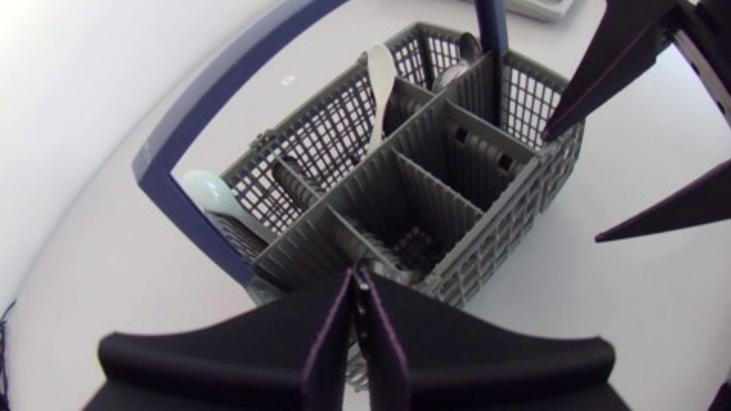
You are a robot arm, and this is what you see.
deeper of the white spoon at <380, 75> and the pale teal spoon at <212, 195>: the white spoon
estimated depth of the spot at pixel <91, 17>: 384 millimeters
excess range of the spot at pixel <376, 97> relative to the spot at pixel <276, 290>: 59 millimeters
